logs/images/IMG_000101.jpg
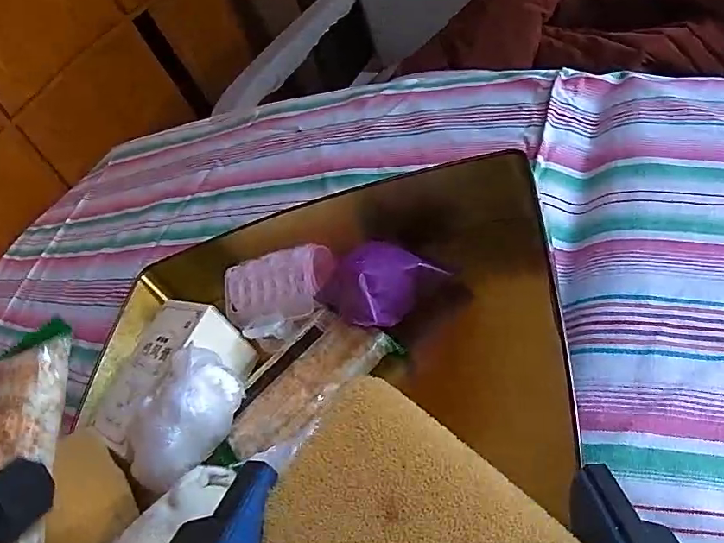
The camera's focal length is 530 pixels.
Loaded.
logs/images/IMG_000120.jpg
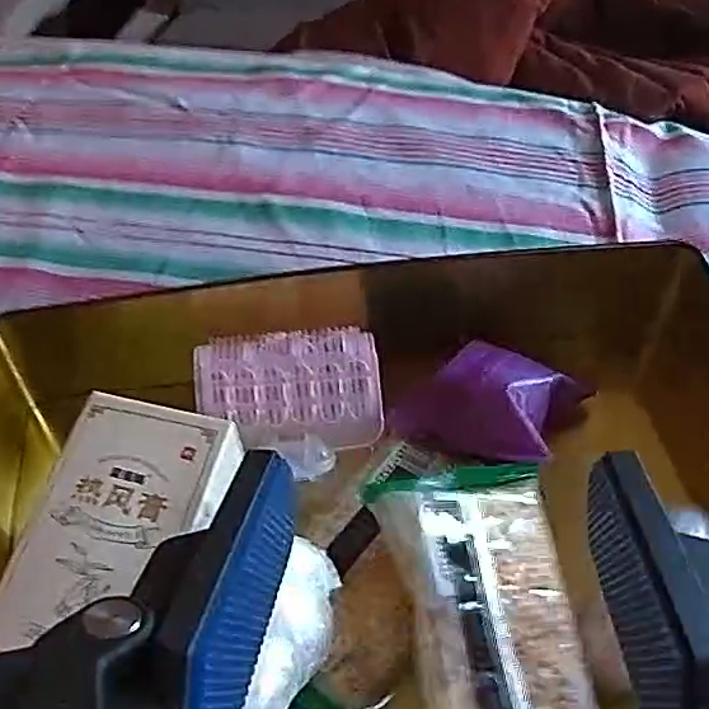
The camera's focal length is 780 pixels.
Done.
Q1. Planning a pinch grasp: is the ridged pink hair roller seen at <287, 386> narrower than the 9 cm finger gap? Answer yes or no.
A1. Yes.

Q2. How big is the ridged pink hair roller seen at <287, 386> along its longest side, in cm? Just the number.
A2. 6.5

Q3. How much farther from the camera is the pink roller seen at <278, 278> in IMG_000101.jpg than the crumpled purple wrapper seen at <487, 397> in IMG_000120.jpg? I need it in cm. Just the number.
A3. 3.9

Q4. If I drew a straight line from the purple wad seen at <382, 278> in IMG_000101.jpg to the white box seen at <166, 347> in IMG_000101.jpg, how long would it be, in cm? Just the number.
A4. 12.8

